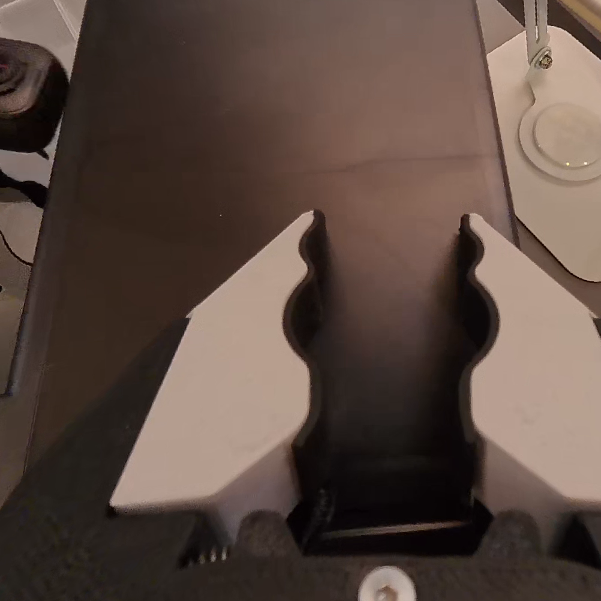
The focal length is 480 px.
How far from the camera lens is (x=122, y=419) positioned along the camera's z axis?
0.081 metres

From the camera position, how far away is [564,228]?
0.349 m

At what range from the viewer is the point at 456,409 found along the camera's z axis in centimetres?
13.1

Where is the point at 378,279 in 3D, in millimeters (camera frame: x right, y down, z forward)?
(26, -7, 148)

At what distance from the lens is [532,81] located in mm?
387

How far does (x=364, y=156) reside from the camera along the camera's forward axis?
0.164m

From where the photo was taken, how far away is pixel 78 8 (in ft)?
1.605

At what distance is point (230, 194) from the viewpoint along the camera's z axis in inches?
6.67

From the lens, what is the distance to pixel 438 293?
0.143 metres

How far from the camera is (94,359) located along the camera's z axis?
0.161 meters
